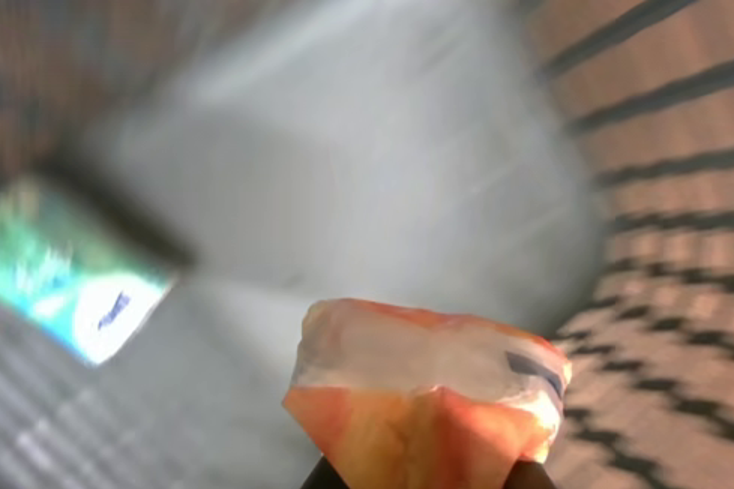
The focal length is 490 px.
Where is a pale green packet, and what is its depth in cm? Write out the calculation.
Location: (41, 257)
Endpoints: (28, 319), (96, 217)
Span in pixels = sqrt((96 - 28)^2 + (319 - 217)^2) = 123 px
True span: about 5.3 cm
Distance from the camera = focal length * true span / span in pixels = 490 * 5.3 / 123 = 21.1 cm
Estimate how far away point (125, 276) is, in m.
0.222
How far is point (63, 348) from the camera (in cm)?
24.4
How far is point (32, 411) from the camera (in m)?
0.243
